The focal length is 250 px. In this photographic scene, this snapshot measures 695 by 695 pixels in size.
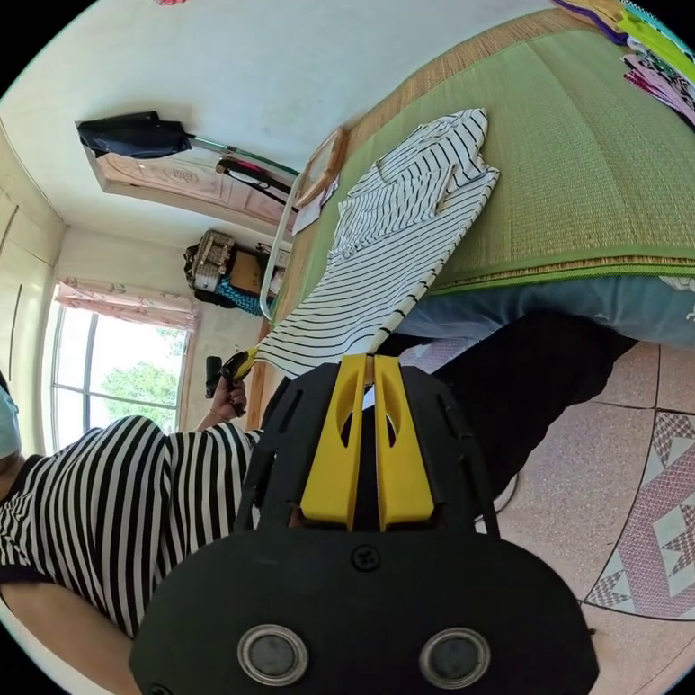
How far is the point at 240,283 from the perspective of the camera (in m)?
2.504

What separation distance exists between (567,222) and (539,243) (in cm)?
5.1

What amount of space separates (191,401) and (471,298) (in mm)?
3469

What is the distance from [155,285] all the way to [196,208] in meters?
1.245

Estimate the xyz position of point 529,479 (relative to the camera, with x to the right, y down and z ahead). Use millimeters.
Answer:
(578, 418, 607)

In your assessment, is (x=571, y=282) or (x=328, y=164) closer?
(x=571, y=282)

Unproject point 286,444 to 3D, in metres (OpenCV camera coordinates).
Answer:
(-0.019, 0.030, 0.074)

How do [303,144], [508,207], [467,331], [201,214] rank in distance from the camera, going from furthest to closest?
[201,214] → [303,144] → [467,331] → [508,207]

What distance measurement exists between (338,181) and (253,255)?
1.914 m

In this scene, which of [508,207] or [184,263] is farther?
[184,263]

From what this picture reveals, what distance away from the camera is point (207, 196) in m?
1.787

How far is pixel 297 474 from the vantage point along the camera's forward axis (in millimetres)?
66

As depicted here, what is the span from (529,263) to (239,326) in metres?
3.254

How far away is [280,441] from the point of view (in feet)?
0.247

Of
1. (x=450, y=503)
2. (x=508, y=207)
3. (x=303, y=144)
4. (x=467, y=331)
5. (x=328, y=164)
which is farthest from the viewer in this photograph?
(x=303, y=144)

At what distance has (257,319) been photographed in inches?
125.96

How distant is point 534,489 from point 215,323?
3336mm

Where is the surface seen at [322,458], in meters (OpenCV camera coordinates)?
(-0.008, 0.033, 0.071)

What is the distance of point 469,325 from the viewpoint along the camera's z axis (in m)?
0.437

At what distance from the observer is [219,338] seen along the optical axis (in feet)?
9.761

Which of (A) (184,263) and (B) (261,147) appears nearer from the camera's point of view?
(B) (261,147)

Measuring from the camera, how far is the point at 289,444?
74mm

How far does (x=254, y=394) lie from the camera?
10.319 ft
